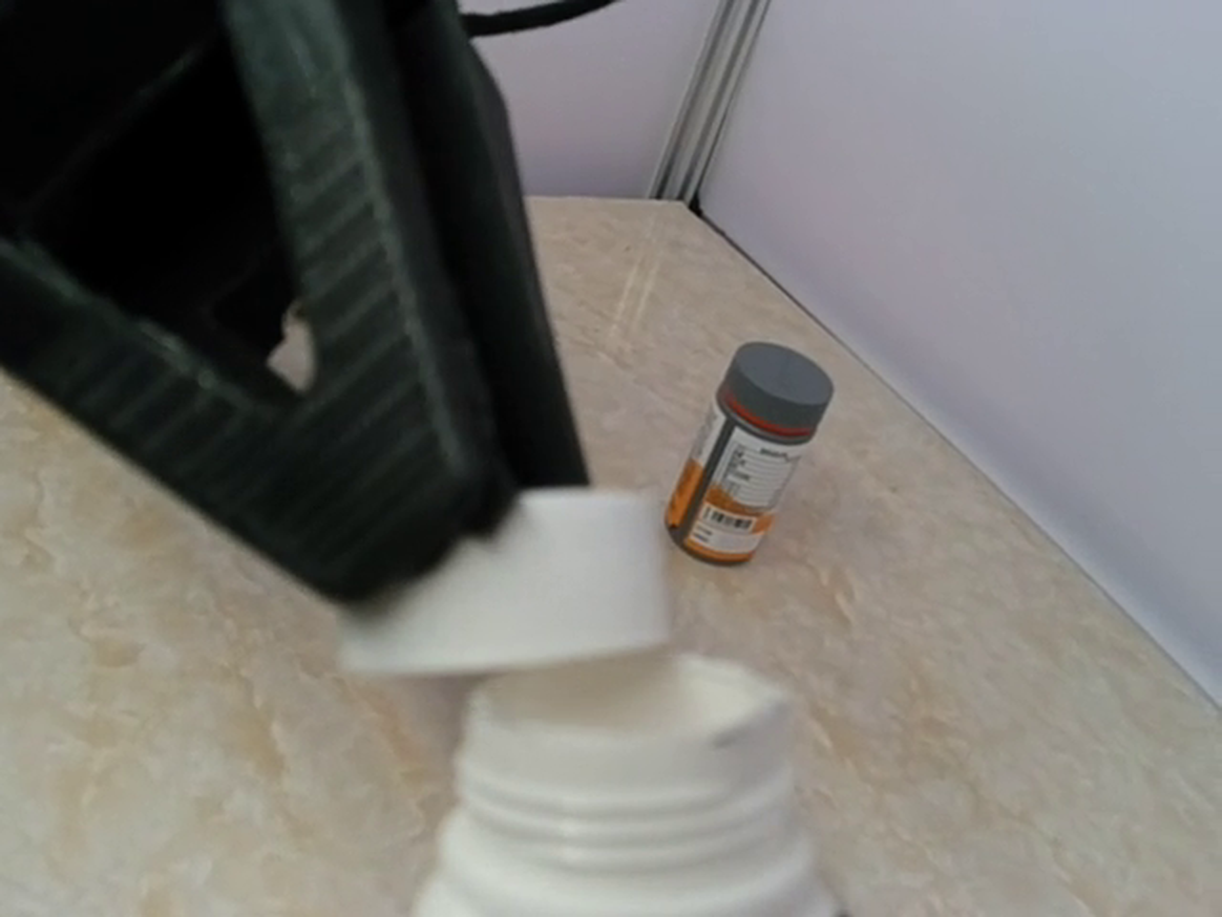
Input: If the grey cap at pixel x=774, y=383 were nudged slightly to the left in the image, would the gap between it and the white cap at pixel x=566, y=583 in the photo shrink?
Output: yes
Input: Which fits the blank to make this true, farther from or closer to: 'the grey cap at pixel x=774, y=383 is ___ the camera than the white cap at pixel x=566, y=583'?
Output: farther from
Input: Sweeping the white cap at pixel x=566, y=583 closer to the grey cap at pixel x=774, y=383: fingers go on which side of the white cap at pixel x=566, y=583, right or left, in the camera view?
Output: left
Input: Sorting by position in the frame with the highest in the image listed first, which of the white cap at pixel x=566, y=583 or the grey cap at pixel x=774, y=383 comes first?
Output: the grey cap
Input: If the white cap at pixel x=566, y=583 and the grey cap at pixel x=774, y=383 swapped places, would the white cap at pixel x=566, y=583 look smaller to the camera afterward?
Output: yes
